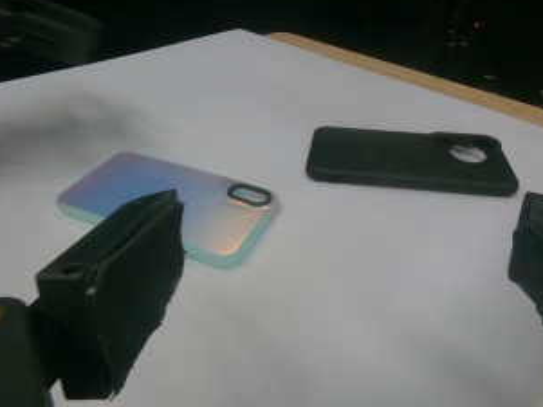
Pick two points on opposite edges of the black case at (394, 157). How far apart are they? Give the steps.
Actual size: about 16.0 cm
Opposite edges: (310, 151), (510, 167)
Size in the image = sqrt((510 - 310)^2 + (167 - 151)^2) = 201 px
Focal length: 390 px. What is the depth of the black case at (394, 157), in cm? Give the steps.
Distance = focal length * actual size / size in the image = 390 * 16.0 / 201 = 31.0 cm
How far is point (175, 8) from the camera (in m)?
1.193
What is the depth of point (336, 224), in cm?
27.2
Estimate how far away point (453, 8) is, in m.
1.816
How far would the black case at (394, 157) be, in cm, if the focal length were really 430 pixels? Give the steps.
Distance = focal length * actual size / size in the image = 430 * 16.0 / 201 = 34.2 cm
